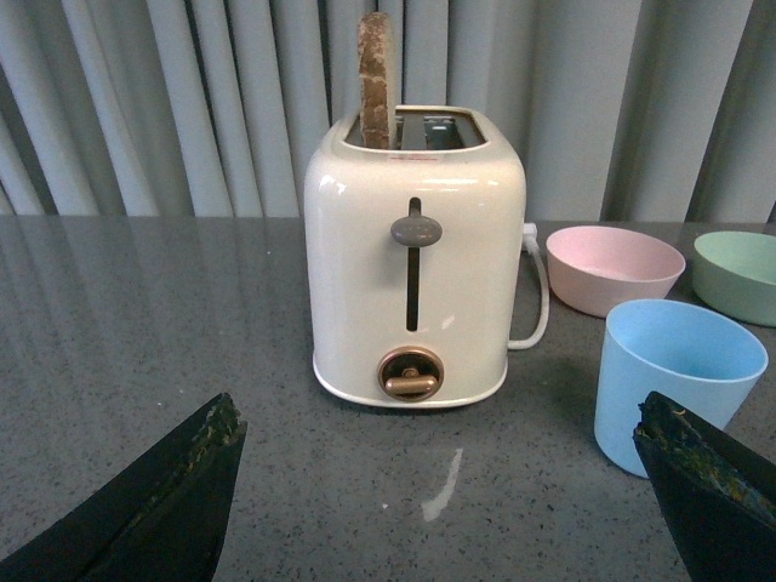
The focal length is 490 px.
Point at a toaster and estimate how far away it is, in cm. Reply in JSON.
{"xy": [414, 224], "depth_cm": 22.5}
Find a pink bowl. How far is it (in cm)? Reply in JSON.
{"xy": [634, 260], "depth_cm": 46.3}
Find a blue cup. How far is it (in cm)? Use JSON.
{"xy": [672, 348], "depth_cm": 28.8}
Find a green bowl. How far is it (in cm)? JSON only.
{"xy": [740, 255], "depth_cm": 47.0}
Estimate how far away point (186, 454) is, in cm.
7.8
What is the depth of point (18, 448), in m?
0.29
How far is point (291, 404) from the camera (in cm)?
32.0
